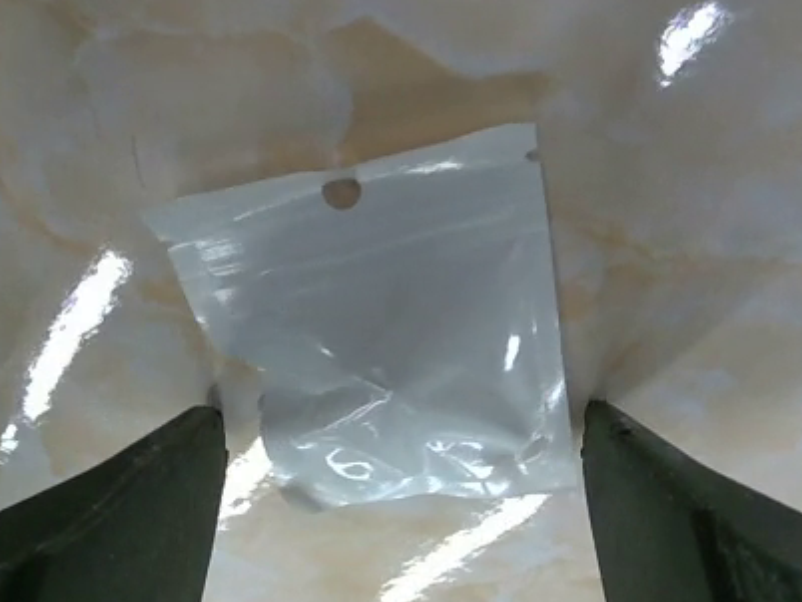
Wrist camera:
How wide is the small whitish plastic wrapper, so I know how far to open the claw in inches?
2 inches
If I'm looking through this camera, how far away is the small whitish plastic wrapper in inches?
5 inches
